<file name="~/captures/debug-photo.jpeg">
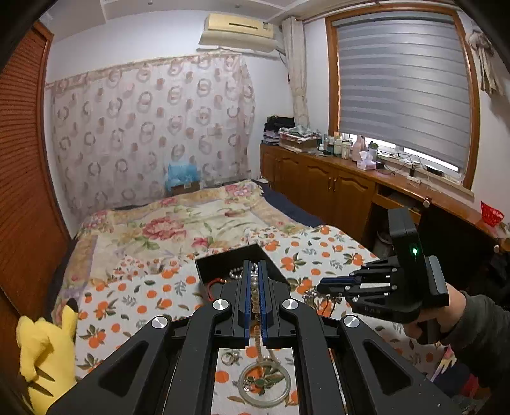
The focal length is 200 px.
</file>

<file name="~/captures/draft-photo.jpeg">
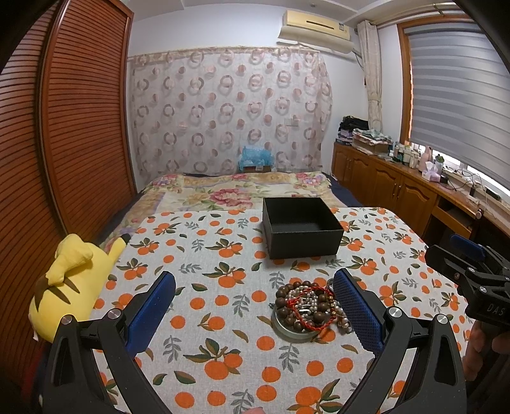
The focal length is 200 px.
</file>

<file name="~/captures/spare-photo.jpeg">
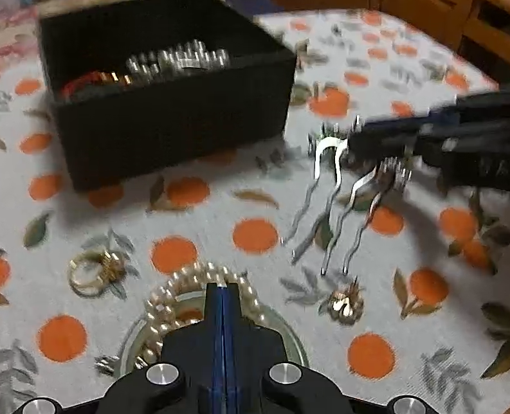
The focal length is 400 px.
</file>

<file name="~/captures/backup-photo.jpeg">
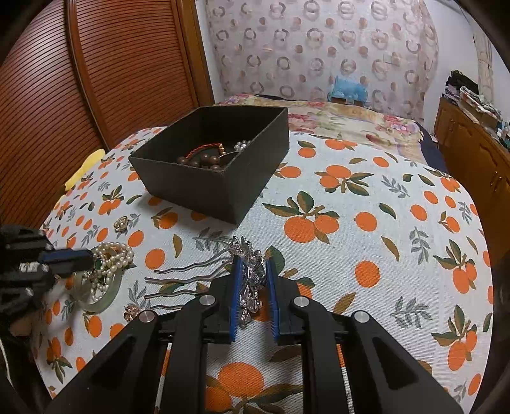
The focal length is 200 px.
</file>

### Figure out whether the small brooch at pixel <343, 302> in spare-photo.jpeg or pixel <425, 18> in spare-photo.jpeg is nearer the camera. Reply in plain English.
From the camera's viewpoint, the closer of pixel <425, 18> in spare-photo.jpeg and the small brooch at pixel <343, 302> in spare-photo.jpeg is the small brooch at pixel <343, 302> in spare-photo.jpeg.

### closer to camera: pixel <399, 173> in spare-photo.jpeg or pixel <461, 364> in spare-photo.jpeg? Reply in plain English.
Between pixel <461, 364> in spare-photo.jpeg and pixel <399, 173> in spare-photo.jpeg, the nearer to the camera turns out to be pixel <461, 364> in spare-photo.jpeg.

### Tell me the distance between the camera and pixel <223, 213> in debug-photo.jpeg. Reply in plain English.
In camera coordinates, pixel <223, 213> in debug-photo.jpeg has a depth of 4.0ft.

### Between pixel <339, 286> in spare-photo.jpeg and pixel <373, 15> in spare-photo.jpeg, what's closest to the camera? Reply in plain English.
Between pixel <339, 286> in spare-photo.jpeg and pixel <373, 15> in spare-photo.jpeg, the one that comes first in depth is pixel <339, 286> in spare-photo.jpeg.

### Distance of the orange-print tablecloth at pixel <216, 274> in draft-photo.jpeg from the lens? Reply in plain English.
Along the camera's viewing axis, the orange-print tablecloth at pixel <216, 274> in draft-photo.jpeg is 1.0ft out.

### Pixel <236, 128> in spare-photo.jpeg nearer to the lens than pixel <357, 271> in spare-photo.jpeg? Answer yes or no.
no

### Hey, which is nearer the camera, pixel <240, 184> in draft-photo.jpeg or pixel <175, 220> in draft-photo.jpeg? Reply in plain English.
Between pixel <240, 184> in draft-photo.jpeg and pixel <175, 220> in draft-photo.jpeg, the one more in the foreground is pixel <175, 220> in draft-photo.jpeg.

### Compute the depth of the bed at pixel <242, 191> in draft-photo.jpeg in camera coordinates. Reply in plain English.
The range from the camera to the bed at pixel <242, 191> in draft-photo.jpeg is 4.4ft.

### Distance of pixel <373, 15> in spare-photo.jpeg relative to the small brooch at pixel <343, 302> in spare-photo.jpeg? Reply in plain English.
Going straight from the small brooch at pixel <343, 302> in spare-photo.jpeg to pixel <373, 15> in spare-photo.jpeg covers 1.3ft.

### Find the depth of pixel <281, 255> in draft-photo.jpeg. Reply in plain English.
By my estimate, pixel <281, 255> in draft-photo.jpeg is 1.1ft from the camera.

